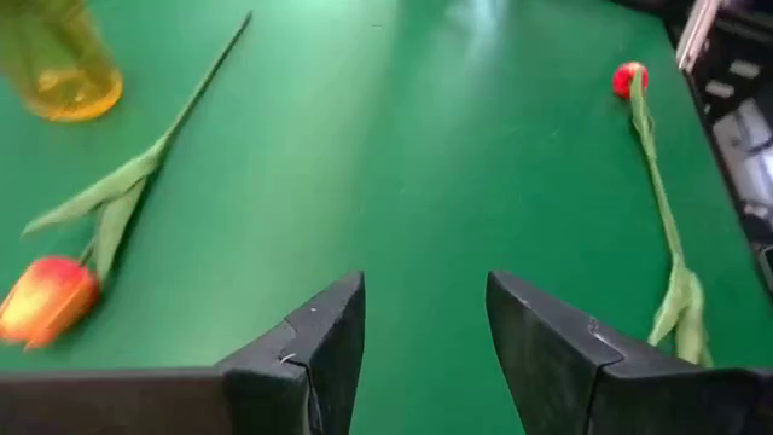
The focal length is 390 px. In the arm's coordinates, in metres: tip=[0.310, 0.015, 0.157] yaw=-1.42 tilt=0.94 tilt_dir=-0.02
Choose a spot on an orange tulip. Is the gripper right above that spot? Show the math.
Orange tulip: at (54, 291)
Spot straight below the gripper: (345, 390)
Gap right in the image ≈ -0.162 m
Gap up in the image ≈ 0.037 m
Image right, in the arm's axes = (cos(yaw), sin(yaw)) = (cos(-1.42), sin(-1.42)) = (0.150, -0.989)
Image up, in the arm's axes = (-sin(yaw), cos(yaw)) = (0.989, 0.150)
Move = gap right * image right + gap up * image up = -0.162 * (0.150, -0.989) + 0.037 * (0.989, 0.150) = (0.012, 0.166) m
Target = tip + move = (0.310, 0.015) + (0.012, 0.166) = (0.322, 0.181) m
Length of the move = sqrt(0.012^2 + 0.166^2) = 0.166 m
Lined up (within 0.02 m)? 0.166 >= 0.02, so no
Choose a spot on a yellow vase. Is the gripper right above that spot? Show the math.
Yellow vase: at (60, 71)
Spot straight below the gripper: (345, 390)
Gap right in the image ≈ -0.208 m
Gap up in the image ≈ 0.177 m
Image right, in the arm's axes = (cos(yaw), sin(yaw)) = (cos(-1.42), sin(-1.42)) = (0.150, -0.989)
Image up, in the arm's axes = (-sin(yaw), cos(yaw)) = (0.989, 0.150)
Move = gap right * image right + gap up * image up = -0.208 * (0.150, -0.989) + 0.177 * (0.989, 0.150) = (0.144, 0.232) m
Target = tip + move = (0.310, 0.015) + (0.144, 0.232) = (0.454, 0.247) m
Length of the move = sqrt(0.144^2 + 0.232^2) = 0.273 m
Lined up (within 0.02 m)? 0.273 >= 0.02, so no
